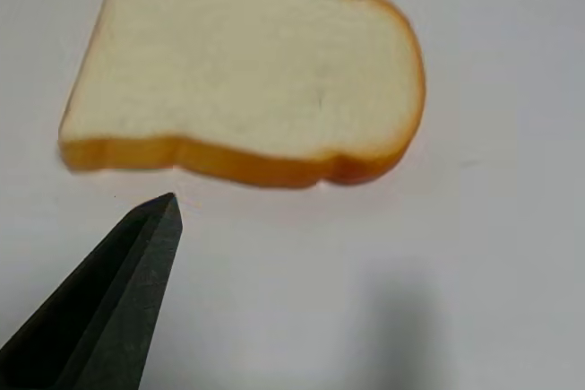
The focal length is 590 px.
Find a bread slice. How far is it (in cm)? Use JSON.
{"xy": [245, 67], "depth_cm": 23.5}
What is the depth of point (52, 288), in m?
0.196
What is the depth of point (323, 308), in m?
0.213
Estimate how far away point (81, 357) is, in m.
0.084
